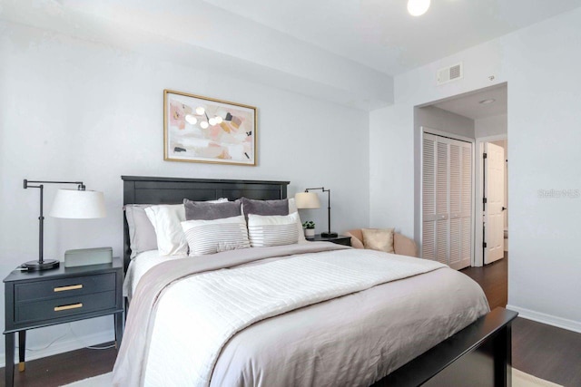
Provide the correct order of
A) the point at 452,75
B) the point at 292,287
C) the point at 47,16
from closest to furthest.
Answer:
the point at 292,287 < the point at 47,16 < the point at 452,75

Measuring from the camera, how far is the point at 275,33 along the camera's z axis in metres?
3.04

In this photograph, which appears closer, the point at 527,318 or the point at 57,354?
the point at 57,354

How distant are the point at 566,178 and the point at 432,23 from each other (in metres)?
1.89

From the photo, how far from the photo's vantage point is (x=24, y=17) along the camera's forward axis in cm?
221

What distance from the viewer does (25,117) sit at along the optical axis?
2.29 meters

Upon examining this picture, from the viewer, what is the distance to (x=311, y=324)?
110 centimetres

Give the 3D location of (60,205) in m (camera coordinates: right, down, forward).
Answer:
(-1.52, 0.08, 2.04)

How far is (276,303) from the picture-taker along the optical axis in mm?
1188

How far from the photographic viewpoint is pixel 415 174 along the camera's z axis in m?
4.06

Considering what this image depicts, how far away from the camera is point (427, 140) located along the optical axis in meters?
4.30

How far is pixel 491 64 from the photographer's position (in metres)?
3.29

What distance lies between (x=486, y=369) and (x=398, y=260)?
709 millimetres

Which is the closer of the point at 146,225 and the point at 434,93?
the point at 146,225

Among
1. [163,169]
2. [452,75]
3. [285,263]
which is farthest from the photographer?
[452,75]

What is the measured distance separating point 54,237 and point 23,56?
4.48 feet

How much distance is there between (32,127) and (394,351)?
2.82 meters

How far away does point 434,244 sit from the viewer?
4.42 m

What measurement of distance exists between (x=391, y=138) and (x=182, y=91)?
279cm

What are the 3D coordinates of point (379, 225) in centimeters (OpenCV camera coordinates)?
(127, 46, 443)

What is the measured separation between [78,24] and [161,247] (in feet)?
5.77

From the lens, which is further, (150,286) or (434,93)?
(434,93)

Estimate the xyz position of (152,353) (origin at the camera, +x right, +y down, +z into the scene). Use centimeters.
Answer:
(-58, 67, 130)
